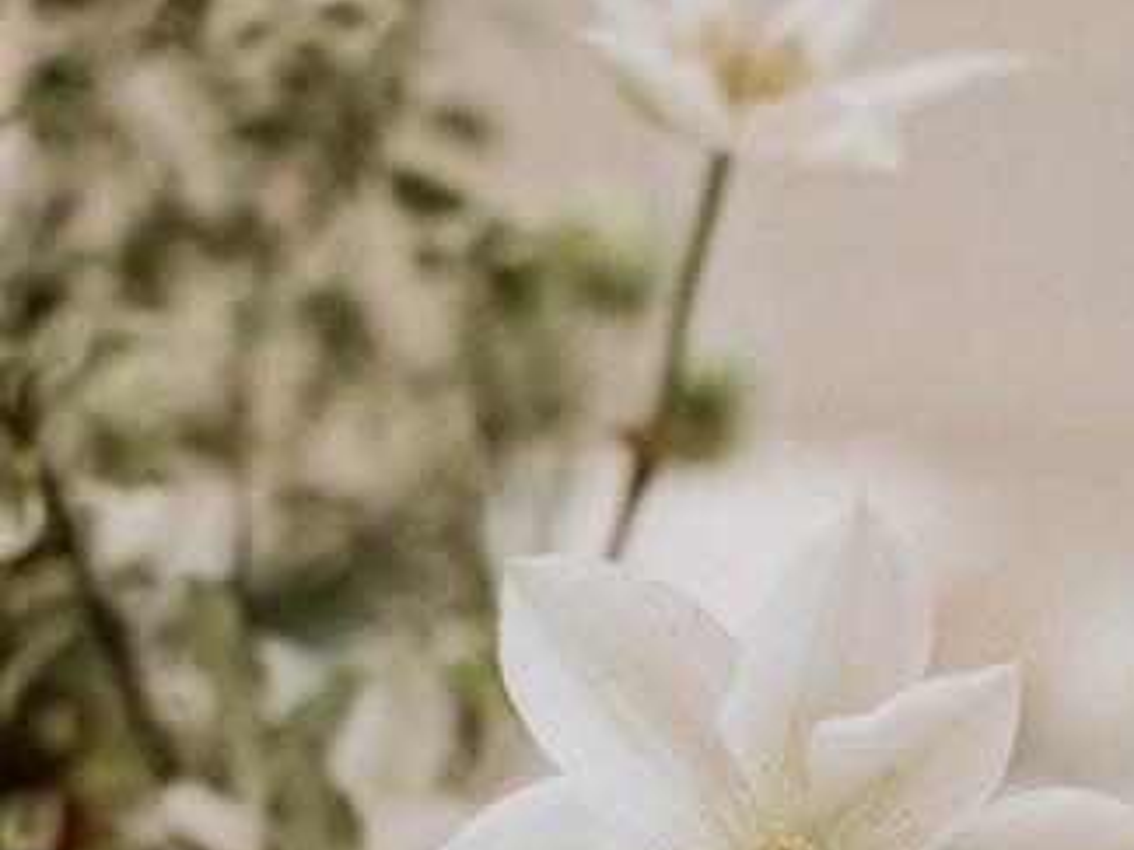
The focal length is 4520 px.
From the camera's point of view, how much farther is the thin flower stem seen at [670, 358] than the white petal seen at [827, 645]?
approx. 0.122 metres
Find out if the point at [792, 813] is farther than 0.24 metres from the camera
yes
How far is the point at [873, 585] from where the picture was taken?
approx. 0.535 metres
Which of these two is further from the camera: the point at [344, 554], the point at [803, 820]?
the point at [344, 554]
Taking depth into account, what's the distance between the white petal seen at [827, 645] and the thin flower stem seen at [670, 358]?
approx. 0.136 metres
